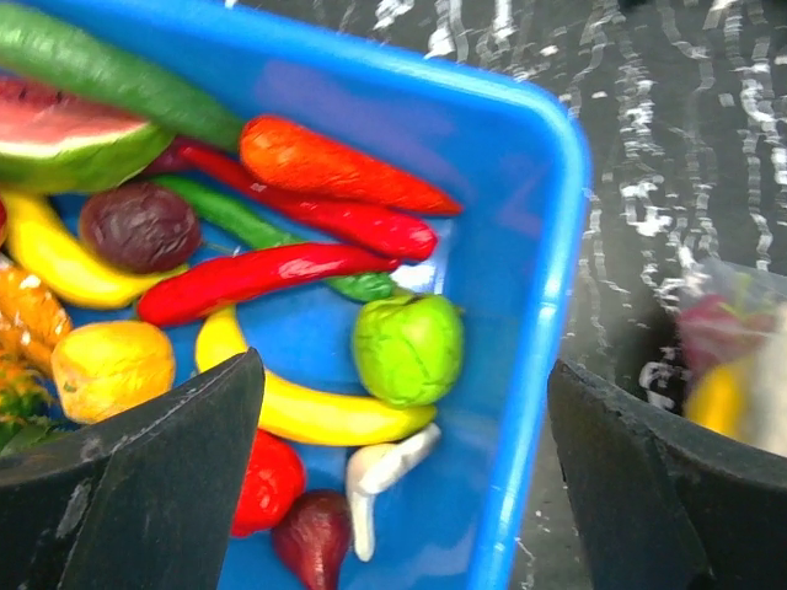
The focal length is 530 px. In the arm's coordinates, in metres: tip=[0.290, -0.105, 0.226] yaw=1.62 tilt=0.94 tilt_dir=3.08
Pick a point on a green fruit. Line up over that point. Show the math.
Green fruit: at (406, 343)
Going straight down, the gripper lands at: (373, 349)
Error right in the picture ≈ 0.017 m
Error up in the picture ≈ 0.003 m
Picture right, in the arm's axes = (cos(yaw), sin(yaw)) = (cos(1.62), sin(1.62)) = (-0.049, 0.999)
Picture up, in the arm's axes = (-sin(yaw), cos(yaw)) = (-0.999, -0.049)
Move = error right × picture right + error up × picture up = 0.017 × (-0.049, 0.999) + 0.003 × (-0.999, -0.049) = (-0.004, 0.017) m
Target = tip + move = (0.290, -0.105) + (-0.004, 0.017) = (0.286, -0.088) m
Length of the move = √((-0.004)² + 0.017²) = 0.017 m
Lined up before the move (within 0.02 m)? 0.017 < 0.02, so yes
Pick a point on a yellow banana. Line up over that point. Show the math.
Yellow banana: at (309, 417)
Going straight down, the gripper lands at: (373, 349)
Error right in the picture ≈ -0.036 m
Error up in the picture ≈ -0.040 m
Picture right, in the arm's axes = (cos(yaw), sin(yaw)) = (cos(1.62), sin(1.62)) = (-0.049, 0.999)
Picture up, in the arm's axes = (-sin(yaw), cos(yaw)) = (-0.999, -0.049)
Move = error right × picture right + error up × picture up = -0.036 × (-0.049, 0.999) + (-0.040) × (-0.999, -0.049) = (0.042, -0.034) m
Target = tip + move = (0.290, -0.105) + (0.042, -0.034) = (0.332, -0.139) m
Length of the move = √(0.042² + (-0.034)²) = 0.054 m
Lined up before the move (within 0.02 m)? 0.054 ≥ 0.02, so no
